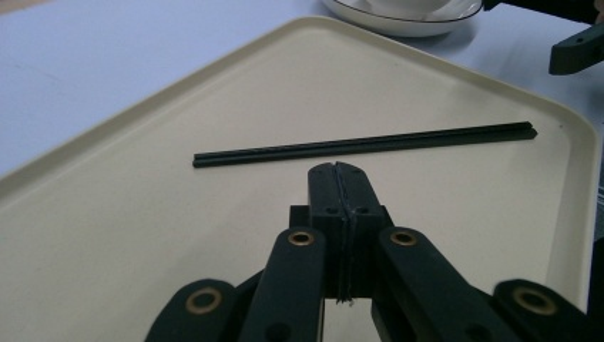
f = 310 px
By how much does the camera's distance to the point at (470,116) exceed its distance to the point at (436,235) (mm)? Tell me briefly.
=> About 67 mm.
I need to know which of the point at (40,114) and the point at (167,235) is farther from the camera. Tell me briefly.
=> The point at (40,114) is the more distant one.
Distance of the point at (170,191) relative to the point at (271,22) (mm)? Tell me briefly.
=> Approximately 226 mm.
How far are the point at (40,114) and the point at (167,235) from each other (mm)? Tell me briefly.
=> About 144 mm.
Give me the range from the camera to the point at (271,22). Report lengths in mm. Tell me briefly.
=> Maybe 322 mm.
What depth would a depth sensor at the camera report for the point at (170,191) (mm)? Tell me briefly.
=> 178 mm.
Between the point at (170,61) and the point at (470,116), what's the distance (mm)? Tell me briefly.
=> That's roughly 250 mm.
